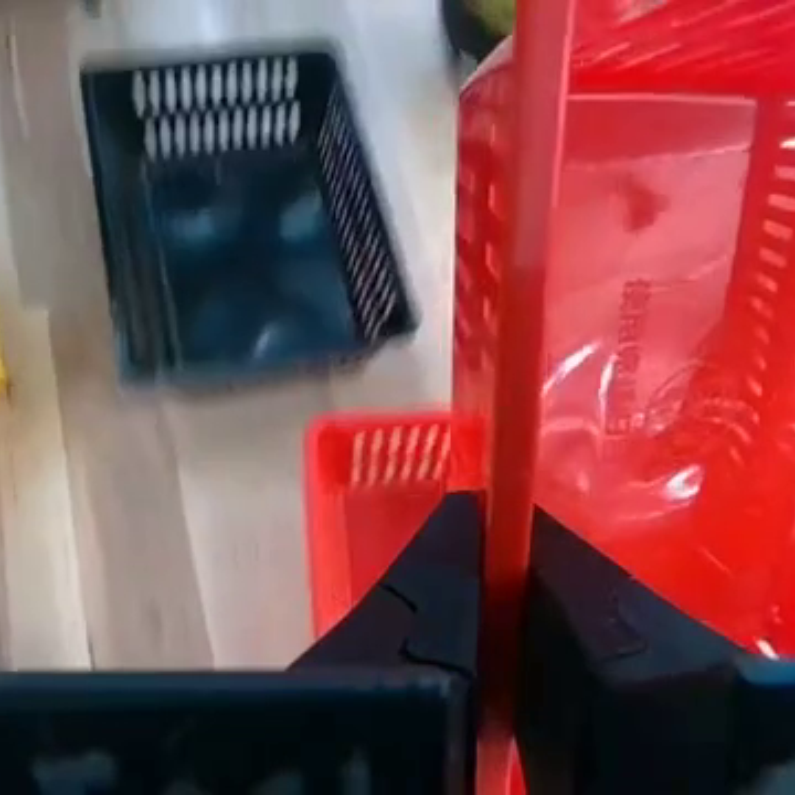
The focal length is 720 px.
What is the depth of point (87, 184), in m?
0.342
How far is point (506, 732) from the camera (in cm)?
8.3
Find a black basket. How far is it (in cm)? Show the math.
Pixel: (257, 285)
Edge pixels: (229, 55), (271, 372)
Apparent size = √((271 − 229)² + (372 − 55)²) = 320 px
True size ≈ 15.1 cm
Distance = focal length × true size ÷ apparent size = 720 × 15.1 ÷ 320 = 34.0 cm
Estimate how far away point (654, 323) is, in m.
0.182
